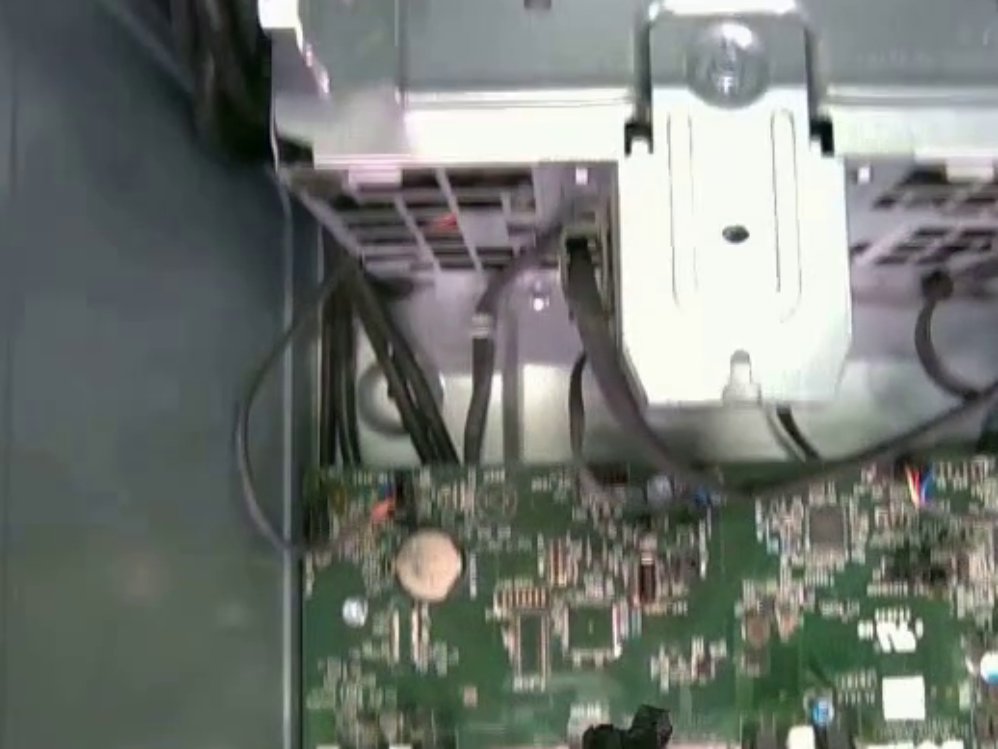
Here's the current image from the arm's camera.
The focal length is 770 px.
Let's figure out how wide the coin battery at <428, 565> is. 0.8 in
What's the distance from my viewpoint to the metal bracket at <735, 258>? 6.3 in
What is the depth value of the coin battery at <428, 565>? 9.1 in
